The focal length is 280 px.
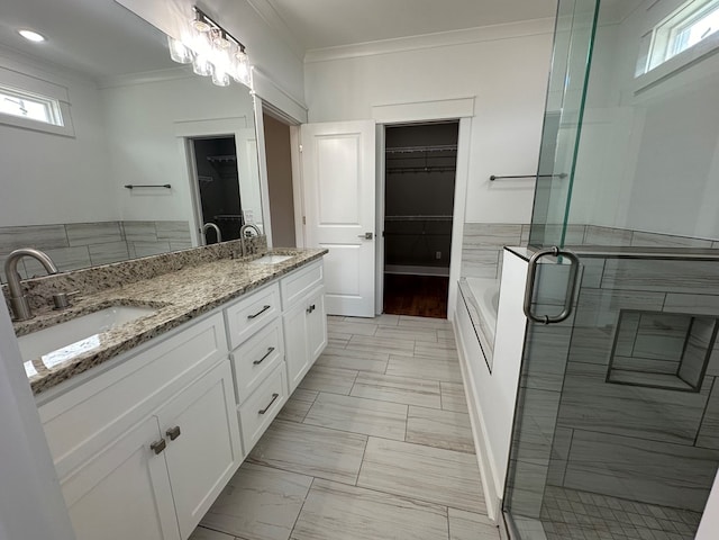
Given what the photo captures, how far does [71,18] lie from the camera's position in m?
1.05

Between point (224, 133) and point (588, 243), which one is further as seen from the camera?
point (224, 133)

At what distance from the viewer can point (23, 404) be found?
1.12ft

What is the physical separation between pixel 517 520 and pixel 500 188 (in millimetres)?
2453

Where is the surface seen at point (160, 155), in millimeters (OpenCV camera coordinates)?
(-1005, -575, 1434)

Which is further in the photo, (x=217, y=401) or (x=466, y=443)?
(x=466, y=443)

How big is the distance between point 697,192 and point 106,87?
2712 mm

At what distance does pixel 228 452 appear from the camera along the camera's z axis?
117 cm

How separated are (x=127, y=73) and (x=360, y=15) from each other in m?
1.80

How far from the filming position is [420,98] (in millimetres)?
2656

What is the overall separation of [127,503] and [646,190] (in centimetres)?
263

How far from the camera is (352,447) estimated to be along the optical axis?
1485mm

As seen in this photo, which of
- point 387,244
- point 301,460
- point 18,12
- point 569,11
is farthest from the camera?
point 387,244

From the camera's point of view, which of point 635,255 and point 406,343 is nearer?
point 635,255

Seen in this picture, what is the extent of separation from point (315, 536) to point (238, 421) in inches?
20.7

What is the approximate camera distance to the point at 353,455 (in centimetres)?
144

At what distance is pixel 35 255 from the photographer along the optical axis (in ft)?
2.84

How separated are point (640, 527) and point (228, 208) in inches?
100

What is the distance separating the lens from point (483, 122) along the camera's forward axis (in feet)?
8.53

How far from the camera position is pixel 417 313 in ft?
10.7

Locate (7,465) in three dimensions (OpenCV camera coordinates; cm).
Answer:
(-40, 22, 32)

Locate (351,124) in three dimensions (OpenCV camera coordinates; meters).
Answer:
(-0.08, -1.38, 2.70)

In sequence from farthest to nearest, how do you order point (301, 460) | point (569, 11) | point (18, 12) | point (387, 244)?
point (387, 244) → point (301, 460) → point (569, 11) → point (18, 12)
